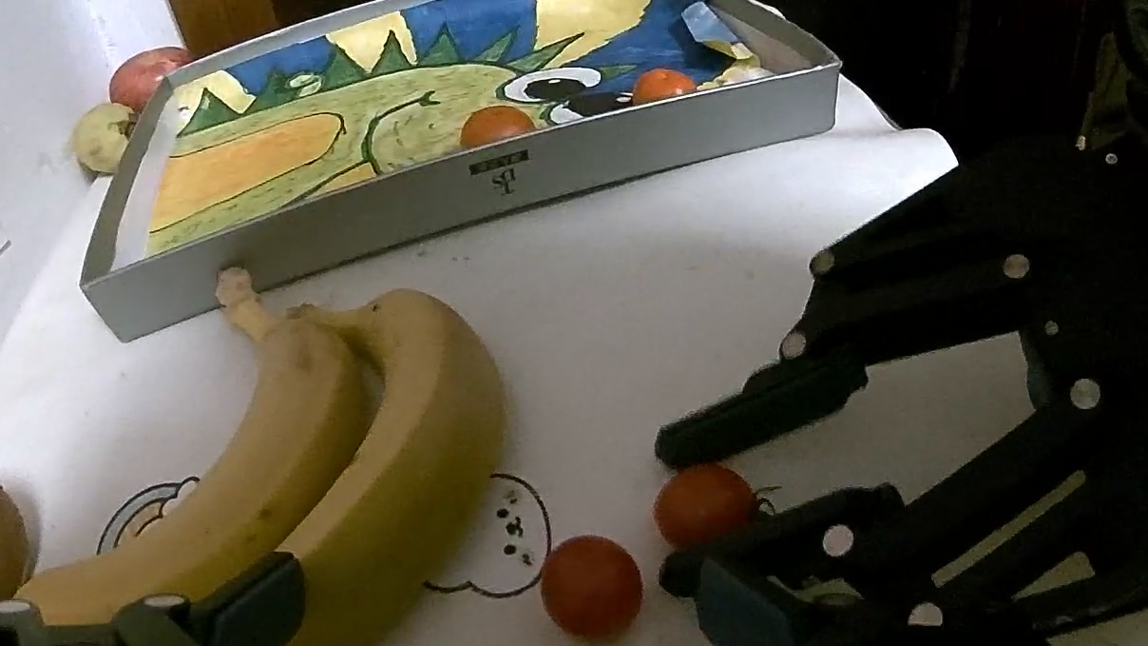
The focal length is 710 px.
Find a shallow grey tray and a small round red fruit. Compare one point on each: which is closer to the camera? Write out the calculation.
Shallow grey tray: pixel (433, 197), depth ~ 27.2 cm
Small round red fruit: pixel (591, 579), depth ~ 16.1 cm
Compare the depths: 16.1 < 27.2
Closer to the camera: small round red fruit
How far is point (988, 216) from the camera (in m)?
0.144
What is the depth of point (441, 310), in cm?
22.1
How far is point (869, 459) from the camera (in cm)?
18.9
